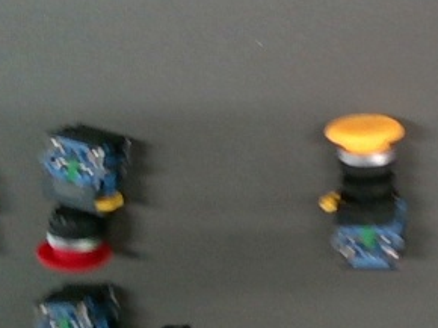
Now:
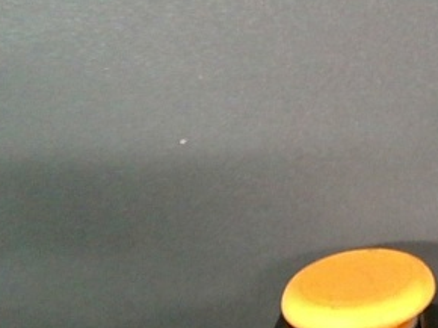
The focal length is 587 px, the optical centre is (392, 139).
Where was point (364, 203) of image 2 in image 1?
[354, 83]
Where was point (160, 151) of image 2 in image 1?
[245, 46]
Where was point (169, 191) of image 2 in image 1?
[248, 68]
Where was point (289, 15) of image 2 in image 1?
out of view
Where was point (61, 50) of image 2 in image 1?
out of view
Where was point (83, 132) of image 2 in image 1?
[204, 32]
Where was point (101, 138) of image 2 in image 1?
[213, 36]
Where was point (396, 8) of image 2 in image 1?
out of view
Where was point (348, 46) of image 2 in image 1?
out of view
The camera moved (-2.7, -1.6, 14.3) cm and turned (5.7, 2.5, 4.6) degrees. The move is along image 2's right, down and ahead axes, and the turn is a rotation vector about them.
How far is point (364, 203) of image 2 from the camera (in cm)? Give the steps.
Match in image 1: (354, 83)
Lens distortion: small
With the camera's turn undone = (354, 83) rotated by (-5.7, -2.5, -4.6) degrees = (326, 146)
Parallax in y = 146 - 203 = -57 px
Pixels from centre = 146 - 139 = 7 px
Depth = (focal length · move down - pixels from centre · move ahead) / parallax = (587 · (-1.6) - 7 · 14.3) / (-57) = (-939.2 - 100.1) / (-57) = -1039.3 / (-57) = 18.2 cm
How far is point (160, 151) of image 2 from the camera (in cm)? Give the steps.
Match in image 1: (245, 46)
Lens distortion: small
With the camera's turn undone = (245, 46) rotated by (-5.7, -2.5, -4.6) degrees = (214, 117)
Parallax in x = 214 - 160 = 54 px
Pixels from centre = 214 - 392 = -178 px
Depth = (focal length · move right - pixels from centre · move ahead) / parallax = (587 · (-2.7) - (-178) · 14.3) / 54 = (-1584.9 - (-2545.4)) / 54 = 960.5 / 54 = 17.8 cm
